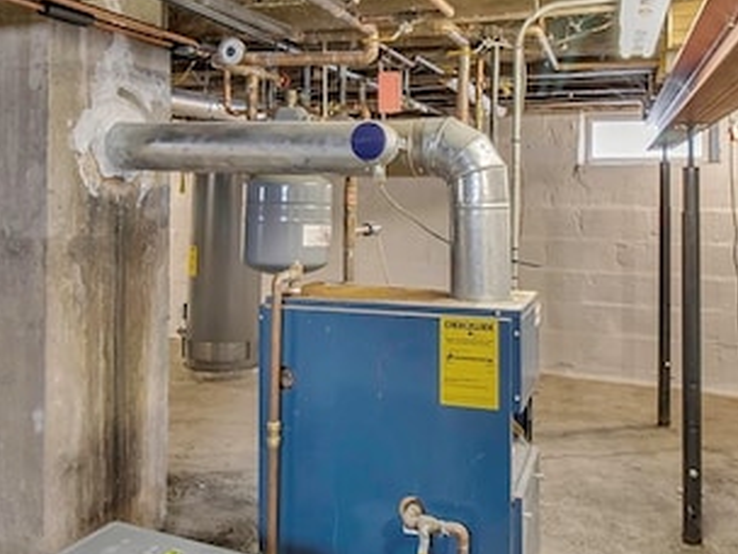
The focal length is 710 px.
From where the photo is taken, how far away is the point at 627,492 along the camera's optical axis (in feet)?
11.2

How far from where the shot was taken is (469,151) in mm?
2017

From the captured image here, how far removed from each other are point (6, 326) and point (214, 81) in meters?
2.65

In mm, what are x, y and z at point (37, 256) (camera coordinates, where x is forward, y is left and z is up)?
(2166, 1004, 71)

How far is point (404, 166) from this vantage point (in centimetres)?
223

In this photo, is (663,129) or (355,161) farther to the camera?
(663,129)

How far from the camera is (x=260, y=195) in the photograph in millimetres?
2308

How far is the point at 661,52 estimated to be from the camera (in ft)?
10.4

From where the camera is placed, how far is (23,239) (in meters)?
2.17

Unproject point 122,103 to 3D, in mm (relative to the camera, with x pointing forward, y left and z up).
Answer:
(2368, 836, 595)

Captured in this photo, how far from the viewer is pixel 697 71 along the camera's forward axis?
1.80 m

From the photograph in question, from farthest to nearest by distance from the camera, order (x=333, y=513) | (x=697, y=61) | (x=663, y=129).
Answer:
(x=663, y=129), (x=333, y=513), (x=697, y=61)

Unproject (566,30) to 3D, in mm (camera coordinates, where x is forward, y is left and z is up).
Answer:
(3024, -868, 1086)

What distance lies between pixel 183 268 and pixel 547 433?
3.53 m

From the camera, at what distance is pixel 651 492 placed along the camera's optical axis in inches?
134

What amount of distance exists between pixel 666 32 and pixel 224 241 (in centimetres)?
342

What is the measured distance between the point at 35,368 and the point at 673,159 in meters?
4.23

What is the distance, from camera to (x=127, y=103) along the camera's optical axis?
94.1 inches

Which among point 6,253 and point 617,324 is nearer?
point 6,253

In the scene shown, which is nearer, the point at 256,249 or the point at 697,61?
the point at 697,61

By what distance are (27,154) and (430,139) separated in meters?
1.22

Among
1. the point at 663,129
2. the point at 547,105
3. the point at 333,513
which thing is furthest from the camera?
the point at 547,105

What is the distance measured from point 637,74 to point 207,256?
3.14m
